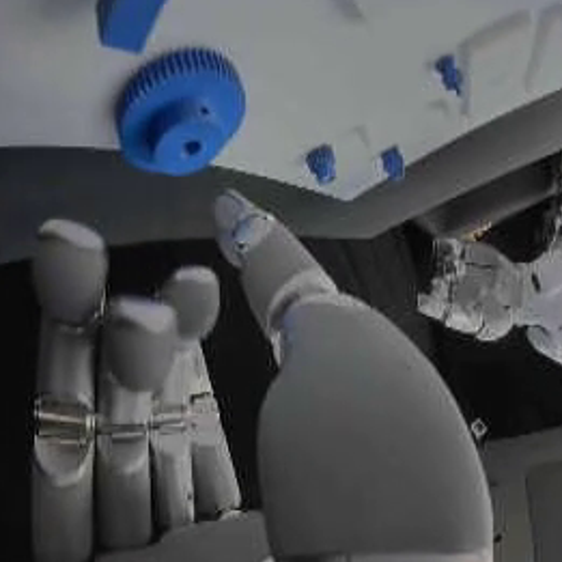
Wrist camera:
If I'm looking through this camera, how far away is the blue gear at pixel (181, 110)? 112 mm
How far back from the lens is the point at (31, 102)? 79 mm
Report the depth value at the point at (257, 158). 203 mm
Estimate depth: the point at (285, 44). 122 mm
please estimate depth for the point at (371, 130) 224 mm
